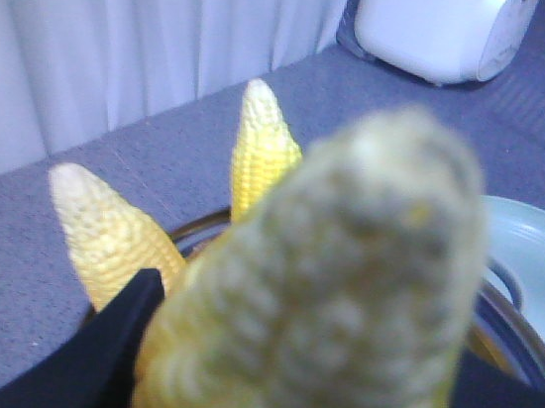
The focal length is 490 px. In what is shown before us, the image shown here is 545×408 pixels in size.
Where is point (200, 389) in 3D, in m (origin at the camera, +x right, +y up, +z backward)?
(-0.010, -0.026, -0.069)

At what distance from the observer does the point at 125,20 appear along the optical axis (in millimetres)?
469

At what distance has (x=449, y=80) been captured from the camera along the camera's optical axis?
2.208 feet

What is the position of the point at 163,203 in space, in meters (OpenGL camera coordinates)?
(-0.105, 0.000, -0.464)

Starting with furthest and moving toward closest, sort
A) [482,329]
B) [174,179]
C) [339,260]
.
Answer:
[174,179] > [482,329] > [339,260]

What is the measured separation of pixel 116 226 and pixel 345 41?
64.1 centimetres

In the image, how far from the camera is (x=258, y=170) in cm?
20.7

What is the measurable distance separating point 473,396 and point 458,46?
25.12 inches

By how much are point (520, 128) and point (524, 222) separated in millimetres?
196

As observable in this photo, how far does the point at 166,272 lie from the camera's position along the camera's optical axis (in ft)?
0.667

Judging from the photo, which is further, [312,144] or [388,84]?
[388,84]

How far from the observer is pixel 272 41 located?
65.5 centimetres

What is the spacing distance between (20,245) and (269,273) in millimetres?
411

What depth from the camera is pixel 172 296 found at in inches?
3.54

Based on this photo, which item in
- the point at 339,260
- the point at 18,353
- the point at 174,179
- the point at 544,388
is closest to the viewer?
the point at 339,260

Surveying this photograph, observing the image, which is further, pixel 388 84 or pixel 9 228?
pixel 388 84

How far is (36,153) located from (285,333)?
47.8cm

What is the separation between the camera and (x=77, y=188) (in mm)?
186

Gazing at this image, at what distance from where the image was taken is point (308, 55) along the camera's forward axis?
73.0 centimetres

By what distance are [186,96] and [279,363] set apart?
22.04 inches

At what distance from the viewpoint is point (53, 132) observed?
1.595ft

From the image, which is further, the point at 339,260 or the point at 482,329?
the point at 482,329

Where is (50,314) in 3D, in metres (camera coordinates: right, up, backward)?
(-0.170, -0.084, -0.373)
